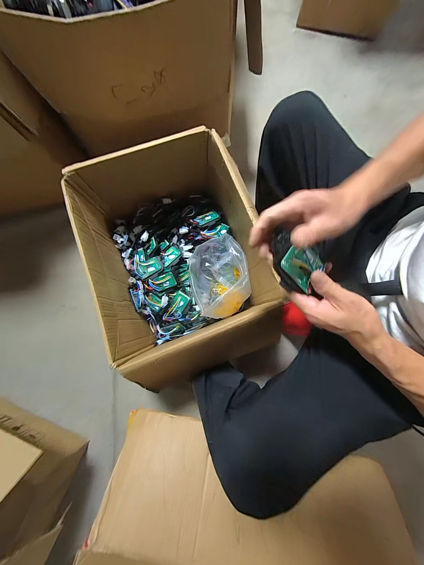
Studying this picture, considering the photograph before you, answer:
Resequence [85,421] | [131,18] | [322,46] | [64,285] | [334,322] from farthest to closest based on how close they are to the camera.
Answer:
[322,46]
[64,285]
[85,421]
[131,18]
[334,322]

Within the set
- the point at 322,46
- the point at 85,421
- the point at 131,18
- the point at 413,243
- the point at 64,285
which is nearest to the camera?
the point at 413,243

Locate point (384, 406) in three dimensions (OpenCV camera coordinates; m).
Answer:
(0.273, 0.197, 0.307)

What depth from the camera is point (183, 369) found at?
544mm

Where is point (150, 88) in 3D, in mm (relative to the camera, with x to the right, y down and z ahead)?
(-176, -556, 555)

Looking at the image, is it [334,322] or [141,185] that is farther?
[141,185]

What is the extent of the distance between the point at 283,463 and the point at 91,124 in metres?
0.976

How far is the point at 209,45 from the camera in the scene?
515 millimetres

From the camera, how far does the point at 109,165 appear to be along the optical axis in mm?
513

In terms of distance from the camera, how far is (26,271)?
0.848 metres

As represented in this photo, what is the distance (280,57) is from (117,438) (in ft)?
6.464

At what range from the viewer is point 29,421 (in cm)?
67.0

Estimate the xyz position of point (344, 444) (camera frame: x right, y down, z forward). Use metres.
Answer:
(0.193, 0.238, 0.285)

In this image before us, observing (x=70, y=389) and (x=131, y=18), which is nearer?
(x=131, y=18)

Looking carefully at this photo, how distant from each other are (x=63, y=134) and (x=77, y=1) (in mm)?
314

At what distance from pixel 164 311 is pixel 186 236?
0.289 m

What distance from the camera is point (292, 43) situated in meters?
1.023

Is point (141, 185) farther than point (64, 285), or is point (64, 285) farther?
point (64, 285)

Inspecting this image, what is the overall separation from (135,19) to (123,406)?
1.178 m

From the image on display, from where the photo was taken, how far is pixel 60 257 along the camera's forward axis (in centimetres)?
88.4

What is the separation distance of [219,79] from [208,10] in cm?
15.7

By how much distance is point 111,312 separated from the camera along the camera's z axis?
48.4 cm

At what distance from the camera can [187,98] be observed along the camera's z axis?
62.1 cm
